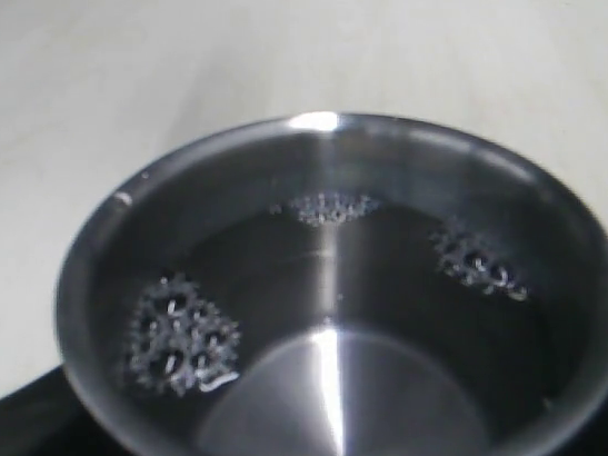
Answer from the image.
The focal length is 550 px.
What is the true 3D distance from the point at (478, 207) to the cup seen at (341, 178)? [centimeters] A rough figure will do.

3

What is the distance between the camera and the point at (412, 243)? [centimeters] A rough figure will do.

14

